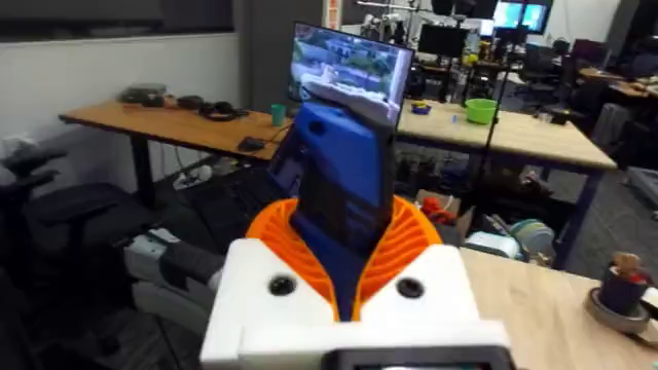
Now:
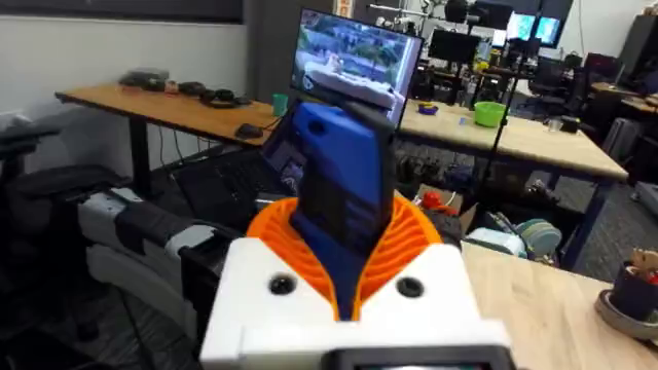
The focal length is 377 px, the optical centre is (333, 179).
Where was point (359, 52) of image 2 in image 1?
[353, 64]
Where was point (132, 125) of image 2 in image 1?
[133, 143]
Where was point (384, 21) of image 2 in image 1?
[372, 18]
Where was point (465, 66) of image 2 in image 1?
[454, 59]
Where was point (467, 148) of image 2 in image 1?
[461, 146]
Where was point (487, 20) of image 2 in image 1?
[474, 11]
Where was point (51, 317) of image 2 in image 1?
[71, 334]
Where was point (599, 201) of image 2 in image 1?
[591, 191]
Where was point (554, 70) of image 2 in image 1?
[543, 57]
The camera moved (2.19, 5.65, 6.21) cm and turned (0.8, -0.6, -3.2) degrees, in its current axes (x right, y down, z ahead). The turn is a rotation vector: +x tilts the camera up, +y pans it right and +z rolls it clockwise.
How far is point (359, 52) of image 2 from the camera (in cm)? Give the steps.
Match in image 1: (353, 64)
Lens distortion: small
Without the rotation = (353, 64) rotated by (-0.8, 0.6, 3.2) degrees = (363, 71)
Parallax in y = 71 - 52 = 19 px
Pixels from centre = 71 - 179 = -108 px
Depth = (focal length * move down - pixels from centre * move ahead) / parallax = (377 * 5.65 - (-108) * 6.21) / 19 = (2130.05 - (-670.68)) / 19 = 2800.73 / 19 = 147.4 cm
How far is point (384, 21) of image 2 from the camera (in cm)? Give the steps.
Match in image 1: (372, 18)
Lens distortion: small
Without the rotation = (372, 18) rotated by (-0.8, 0.6, 3.2) degrees = (384, 27)
Parallax in y = 27 - 21 = 6 px, too small to triangulate
Depth by eye ~ 518.8 cm
